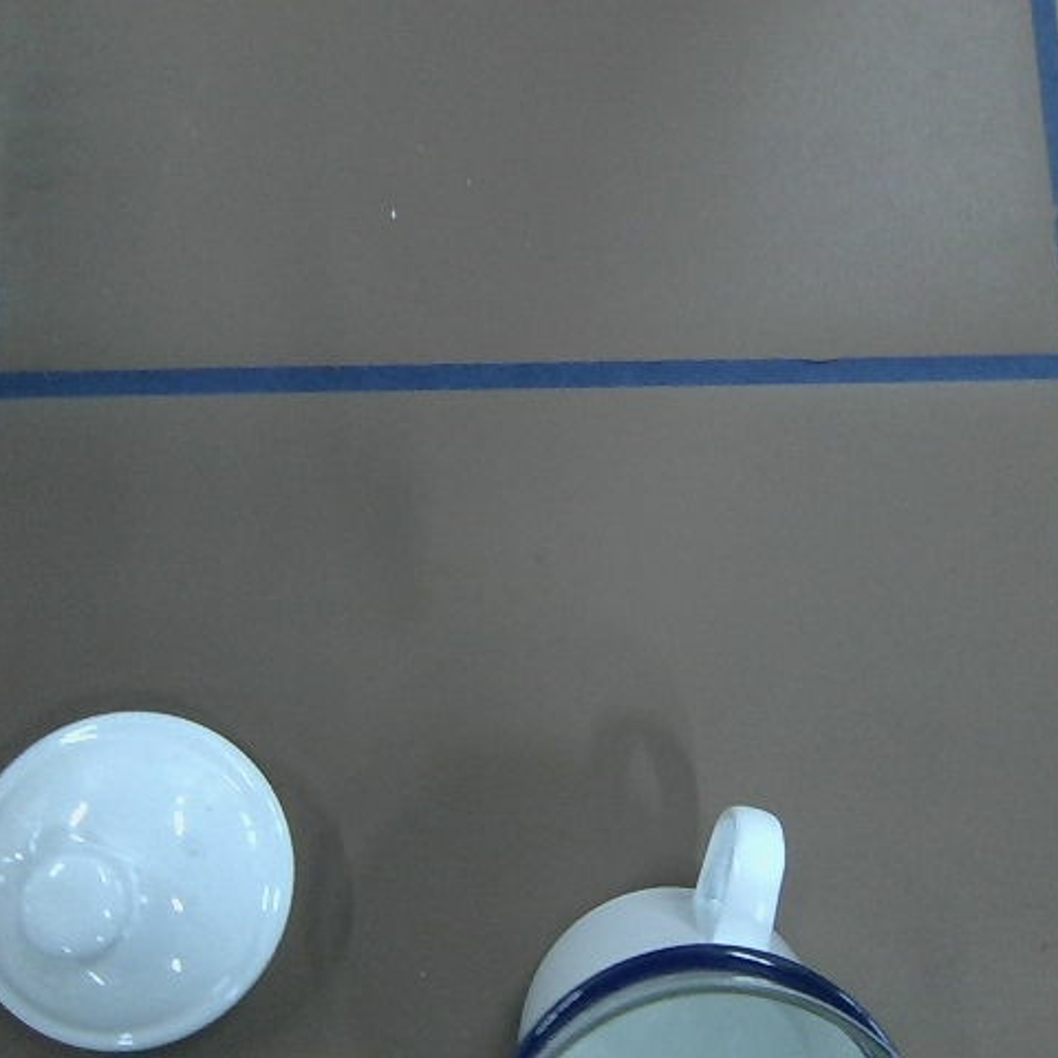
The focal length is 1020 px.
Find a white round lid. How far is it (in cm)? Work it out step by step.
Location: (128, 849)
Edges: (9, 765), (239, 995)
Apparent size = √((239 − 9)² + (995 − 765)²) = 325 px
Actual size ≈ 10.8 cm
Depth = focal length × actual size ÷ apparent size = 1020 × 10.8 ÷ 325 = 33.9 cm
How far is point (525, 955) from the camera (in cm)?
34.6
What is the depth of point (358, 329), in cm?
37.1
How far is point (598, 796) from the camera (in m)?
0.35
